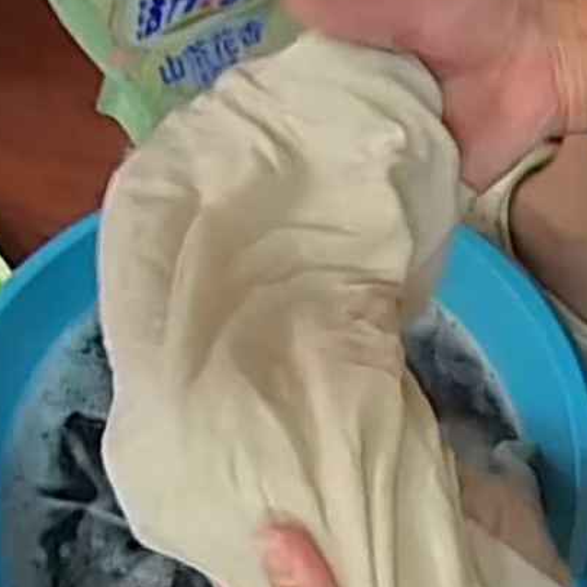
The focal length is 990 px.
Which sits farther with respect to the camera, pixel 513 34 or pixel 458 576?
pixel 513 34

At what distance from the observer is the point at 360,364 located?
11.10 inches

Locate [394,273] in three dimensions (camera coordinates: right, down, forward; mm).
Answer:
(36, -7, 349)

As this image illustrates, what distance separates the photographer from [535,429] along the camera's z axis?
22.71 inches

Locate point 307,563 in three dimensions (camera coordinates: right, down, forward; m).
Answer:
(0.004, 0.070, 0.254)

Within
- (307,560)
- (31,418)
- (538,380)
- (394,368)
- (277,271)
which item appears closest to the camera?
(307,560)

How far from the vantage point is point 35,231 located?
767mm

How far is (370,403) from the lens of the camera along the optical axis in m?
0.27

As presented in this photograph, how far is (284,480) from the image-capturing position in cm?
26.3

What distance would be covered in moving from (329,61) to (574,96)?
96mm

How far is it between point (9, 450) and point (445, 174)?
367 mm

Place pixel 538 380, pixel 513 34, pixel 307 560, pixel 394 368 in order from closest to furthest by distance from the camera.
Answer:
pixel 307 560
pixel 394 368
pixel 513 34
pixel 538 380

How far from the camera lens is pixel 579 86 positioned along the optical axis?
378 mm

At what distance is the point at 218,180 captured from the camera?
1.246ft

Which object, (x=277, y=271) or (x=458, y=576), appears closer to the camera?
(x=458, y=576)

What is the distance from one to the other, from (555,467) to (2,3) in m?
0.58

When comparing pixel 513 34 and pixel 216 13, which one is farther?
pixel 216 13

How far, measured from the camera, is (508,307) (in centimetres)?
56.8

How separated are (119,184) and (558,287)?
1.220 ft

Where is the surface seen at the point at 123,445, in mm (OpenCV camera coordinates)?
(-51, 46, 298)

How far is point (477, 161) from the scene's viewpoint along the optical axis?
391mm

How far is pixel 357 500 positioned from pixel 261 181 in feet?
0.47

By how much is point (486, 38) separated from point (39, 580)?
0.40 meters
